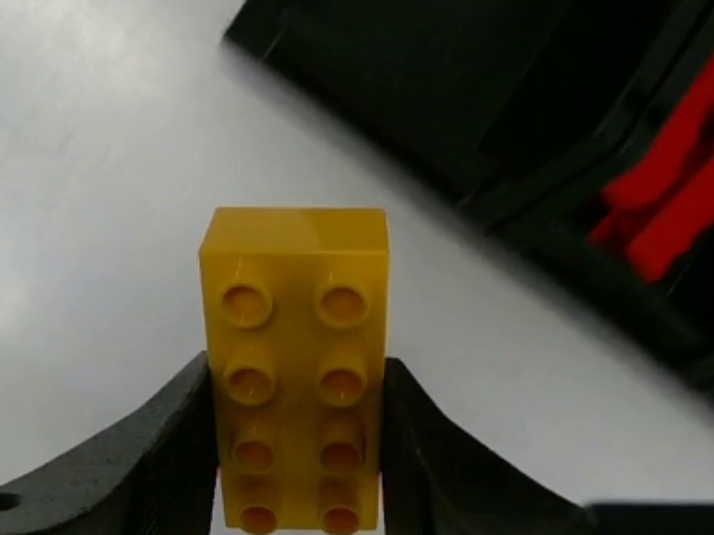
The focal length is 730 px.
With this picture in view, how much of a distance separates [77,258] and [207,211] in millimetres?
51

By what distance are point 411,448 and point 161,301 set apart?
0.200 meters

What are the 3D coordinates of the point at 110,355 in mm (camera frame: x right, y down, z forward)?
(-95, 34, 276)

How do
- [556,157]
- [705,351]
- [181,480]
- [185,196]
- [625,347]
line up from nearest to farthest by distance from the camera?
[181,480] → [556,157] → [185,196] → [705,351] → [625,347]

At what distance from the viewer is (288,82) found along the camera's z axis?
0.254 metres

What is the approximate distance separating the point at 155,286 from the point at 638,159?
0.581ft

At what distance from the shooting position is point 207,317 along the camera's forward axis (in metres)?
0.128

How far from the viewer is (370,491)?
14.5 cm

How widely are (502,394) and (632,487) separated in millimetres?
89

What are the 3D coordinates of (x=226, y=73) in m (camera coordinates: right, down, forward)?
(-0.049, -0.073, 0.274)

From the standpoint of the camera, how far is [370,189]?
29.6 centimetres

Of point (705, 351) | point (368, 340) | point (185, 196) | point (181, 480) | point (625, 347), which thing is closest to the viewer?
point (181, 480)

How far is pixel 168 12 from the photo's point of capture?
0.265 m

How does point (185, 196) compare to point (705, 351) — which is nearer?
point (185, 196)

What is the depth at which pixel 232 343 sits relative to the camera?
12.9cm

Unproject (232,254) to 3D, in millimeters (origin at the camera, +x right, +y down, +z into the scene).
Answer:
(-21, -2, 122)

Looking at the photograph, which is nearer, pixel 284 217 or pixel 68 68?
pixel 284 217

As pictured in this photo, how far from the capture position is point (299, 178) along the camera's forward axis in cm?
28.7

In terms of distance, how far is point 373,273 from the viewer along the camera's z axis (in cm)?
12.3

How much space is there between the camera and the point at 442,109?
0.296 m

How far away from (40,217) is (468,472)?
222mm

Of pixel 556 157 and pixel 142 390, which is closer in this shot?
pixel 556 157

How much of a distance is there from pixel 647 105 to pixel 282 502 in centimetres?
17.1
